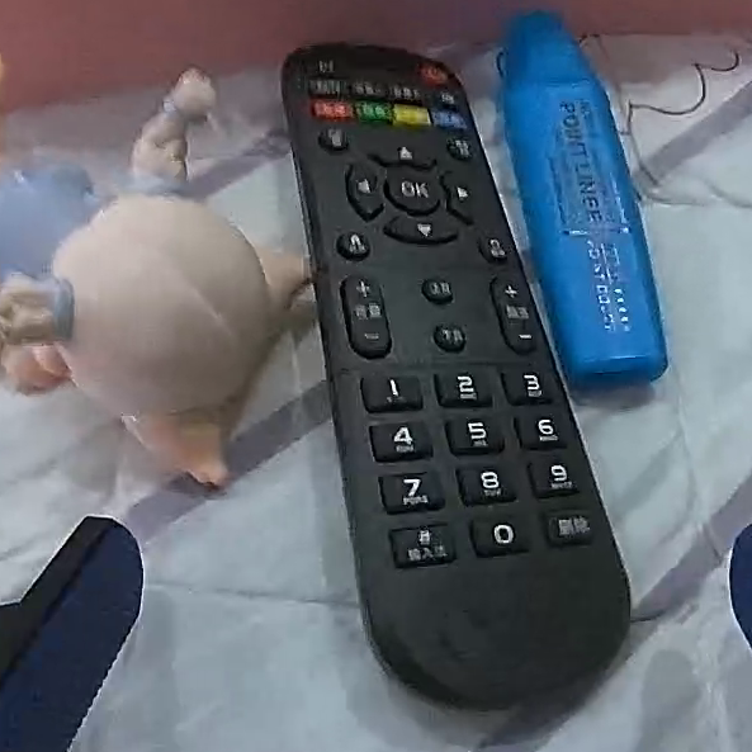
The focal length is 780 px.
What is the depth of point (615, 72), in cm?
20.6
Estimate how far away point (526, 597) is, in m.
0.12
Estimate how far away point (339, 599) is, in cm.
12.3
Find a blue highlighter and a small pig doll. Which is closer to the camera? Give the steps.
Blue highlighter: pixel (576, 197), depth ~ 16.4 cm
Small pig doll: pixel (116, 264), depth ~ 11.9 cm
Comparison: 11.9 < 16.4
Closer to the camera: small pig doll
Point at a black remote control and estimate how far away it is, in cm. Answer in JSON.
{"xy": [453, 382], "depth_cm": 13.4}
